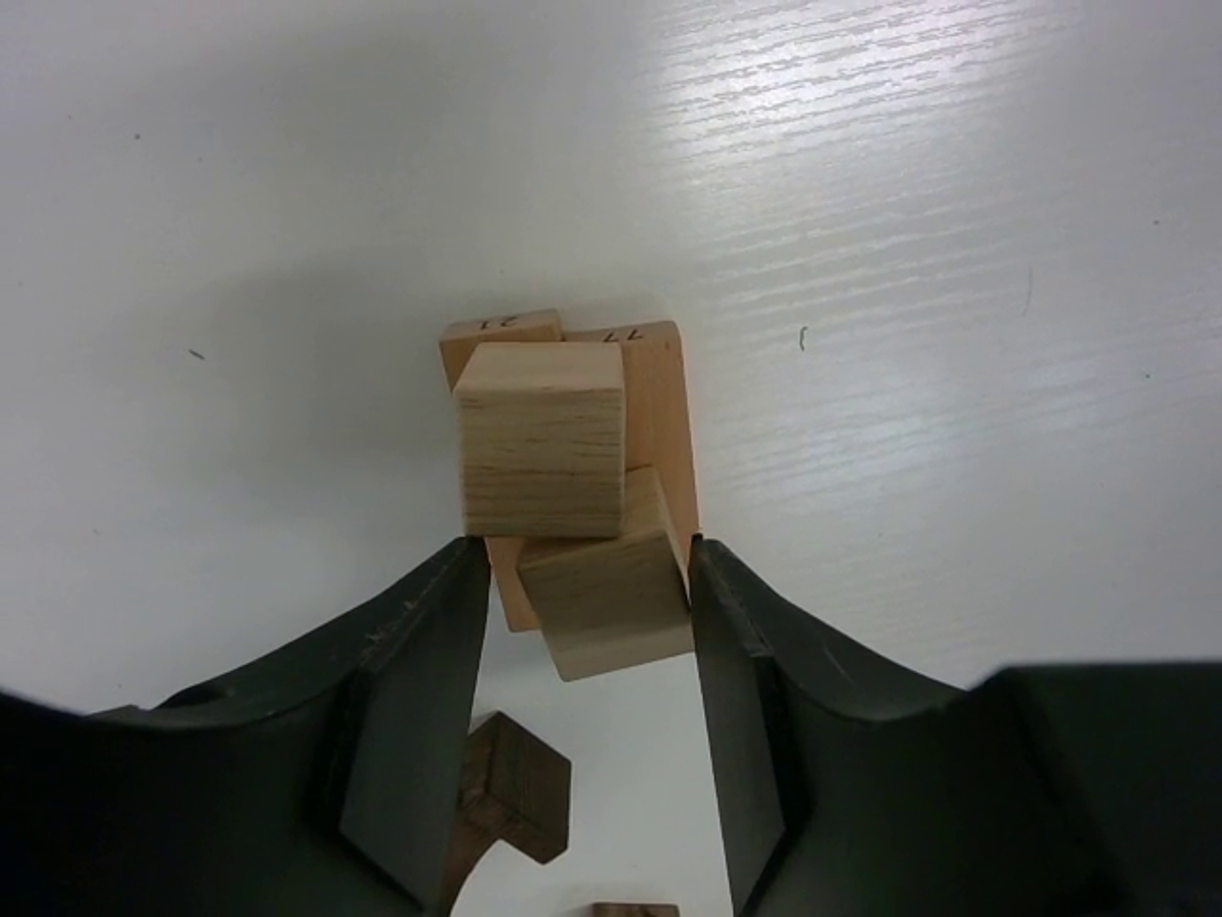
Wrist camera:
the tan cube at [541, 405]_width (inches): 1
the tan cube at [541, 405] depth (from camera) (inches): 5
